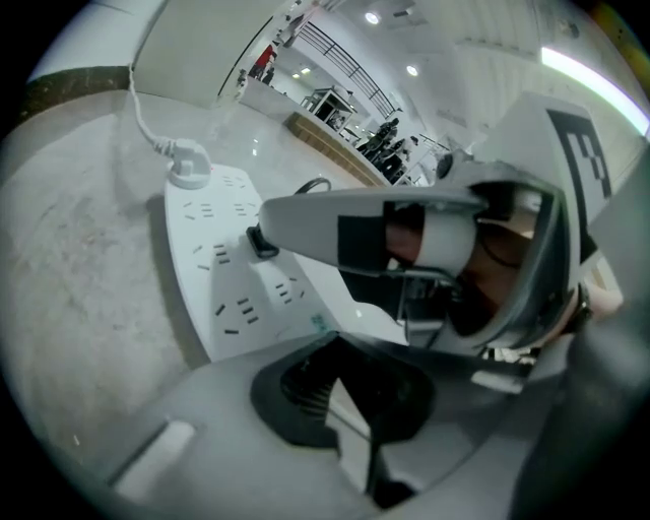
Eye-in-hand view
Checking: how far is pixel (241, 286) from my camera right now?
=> approximately 8.7 centimetres
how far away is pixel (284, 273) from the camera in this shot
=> approximately 11.7 centimetres
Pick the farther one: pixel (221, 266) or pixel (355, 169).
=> pixel (355, 169)
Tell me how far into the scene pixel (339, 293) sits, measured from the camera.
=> approximately 19.8 centimetres
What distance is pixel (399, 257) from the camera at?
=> approximately 6.7 centimetres
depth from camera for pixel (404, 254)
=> approximately 6.5 centimetres
